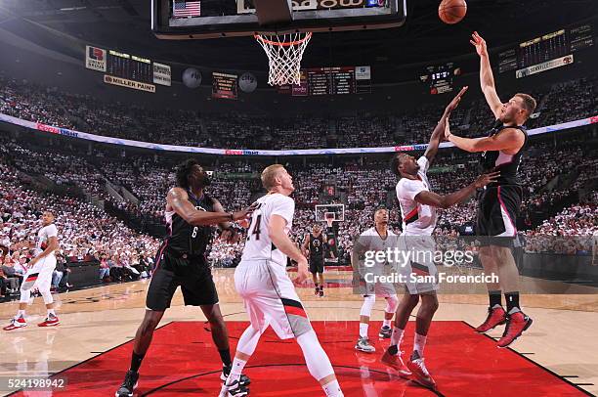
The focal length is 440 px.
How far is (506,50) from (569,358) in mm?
28240

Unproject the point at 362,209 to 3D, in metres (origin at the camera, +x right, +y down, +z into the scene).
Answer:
(4.57, 0.82, 32.19)

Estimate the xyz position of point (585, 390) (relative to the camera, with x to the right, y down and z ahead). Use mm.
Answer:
(2772, 1856, 4289)

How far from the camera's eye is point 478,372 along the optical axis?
16.7 feet

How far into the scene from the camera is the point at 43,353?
6023 mm

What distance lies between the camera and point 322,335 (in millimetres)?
7246

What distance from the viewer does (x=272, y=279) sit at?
3834 millimetres

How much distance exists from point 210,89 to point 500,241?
3482 centimetres

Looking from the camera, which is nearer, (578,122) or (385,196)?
(578,122)

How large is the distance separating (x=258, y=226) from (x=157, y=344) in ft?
12.4

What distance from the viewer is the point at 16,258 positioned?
12.9 m

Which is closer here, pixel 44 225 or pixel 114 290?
pixel 44 225

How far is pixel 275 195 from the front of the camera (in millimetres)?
4016

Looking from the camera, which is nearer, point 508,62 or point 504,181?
point 504,181

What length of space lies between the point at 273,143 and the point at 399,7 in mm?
31464

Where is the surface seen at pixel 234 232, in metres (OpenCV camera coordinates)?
(-0.69, 0.37, 4.82)

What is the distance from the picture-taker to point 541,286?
1377cm

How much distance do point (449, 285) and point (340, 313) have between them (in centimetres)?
692

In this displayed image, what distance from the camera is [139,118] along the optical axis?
110 feet

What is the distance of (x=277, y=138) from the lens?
121ft

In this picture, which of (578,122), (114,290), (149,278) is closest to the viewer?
(114,290)

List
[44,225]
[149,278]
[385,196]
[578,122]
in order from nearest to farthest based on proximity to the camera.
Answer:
[44,225], [149,278], [578,122], [385,196]

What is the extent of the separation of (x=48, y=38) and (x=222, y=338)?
3045 centimetres
